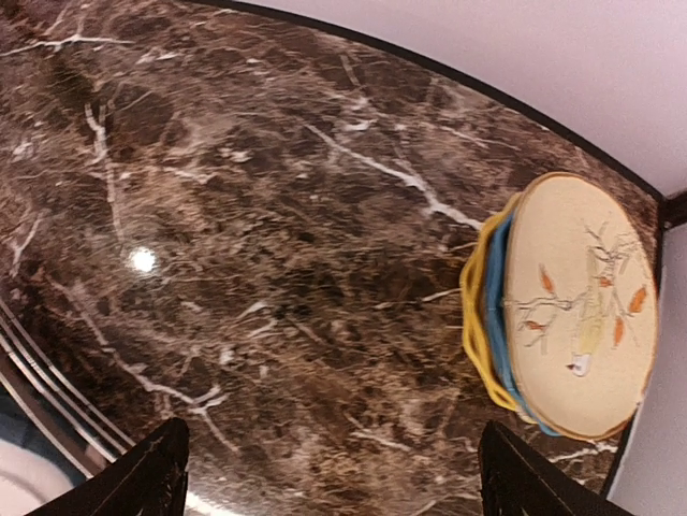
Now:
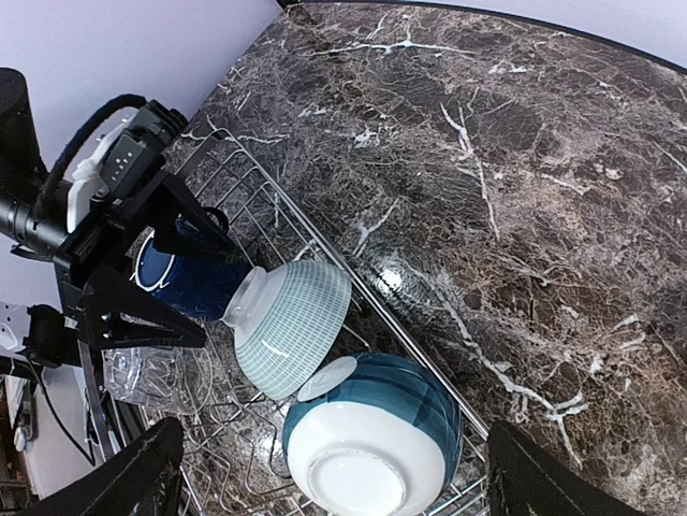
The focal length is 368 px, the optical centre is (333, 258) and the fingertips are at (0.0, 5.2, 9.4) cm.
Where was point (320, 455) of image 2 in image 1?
out of view
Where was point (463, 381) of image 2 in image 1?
[109, 386]
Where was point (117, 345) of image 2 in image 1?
out of view
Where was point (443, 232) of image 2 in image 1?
[75, 242]
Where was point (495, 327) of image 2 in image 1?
[125, 331]
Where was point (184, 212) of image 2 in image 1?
out of view
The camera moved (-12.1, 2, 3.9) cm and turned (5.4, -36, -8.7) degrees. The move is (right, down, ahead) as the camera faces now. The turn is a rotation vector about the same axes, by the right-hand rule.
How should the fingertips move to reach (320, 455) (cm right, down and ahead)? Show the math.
Match in image 1: out of view, so can't triangulate
Depth by eye ≈ 17.5 cm
Right of the camera ≈ -0.7 cm
Down from the camera ≈ 10.3 cm
From the fingertips = (right, down, depth) − fingertips = (-0.7, 10.3, 17.5) − (0.0, 5.2, 9.4) = (-0.7, 5.1, 8.1) cm
If I closed now, would that point be between the fingertips? no
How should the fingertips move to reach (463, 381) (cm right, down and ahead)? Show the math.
Match in image 1: (109, 386)
Lens distortion: too large to triangulate
Depth by eye ≈ 26.6 cm
Right of the camera ≈ 10.2 cm
Down from the camera ≈ 9.6 cm
From the fingertips = (right, down, depth) − fingertips = (10.2, 9.6, 26.6) − (0.0, 5.2, 9.4) = (10.2, 4.4, 17.2) cm
If I closed now, would that point be between the fingertips? no
